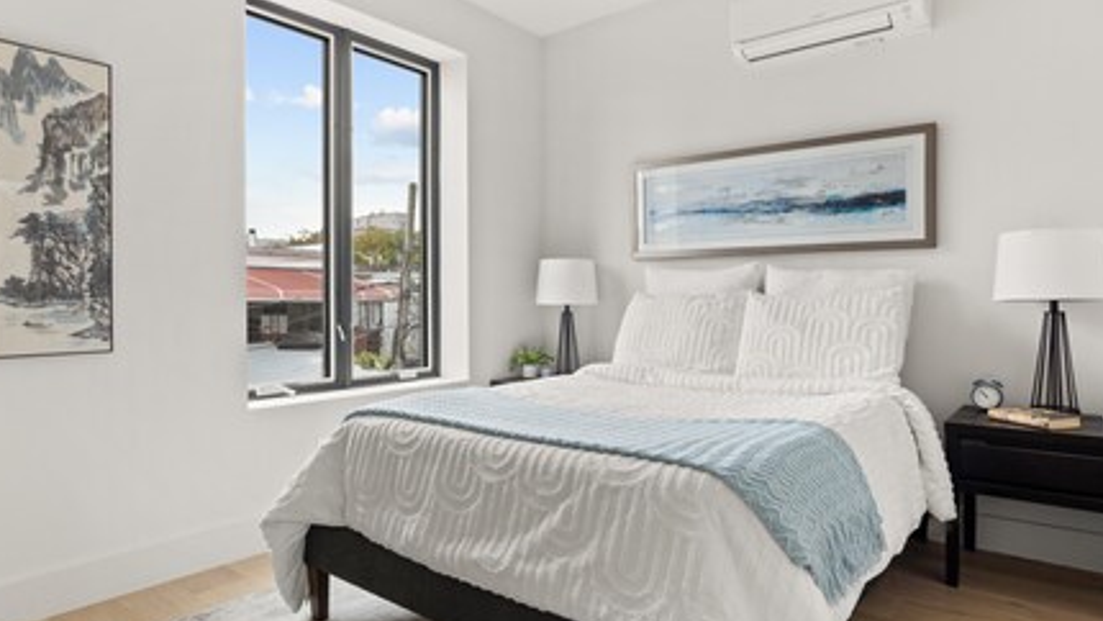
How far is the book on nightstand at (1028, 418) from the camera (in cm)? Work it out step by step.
Opposite edges: (987, 412), (1080, 423)
Real size ~ 32.6 cm
Size in the image = sqrt((1080 - 987)**2 + (423 - 412)**2) = 94 px
Focal length ~ 720 px
Depth = focal length * real size / size in the image = 720 * 32.6 / 94 = 249.7 cm
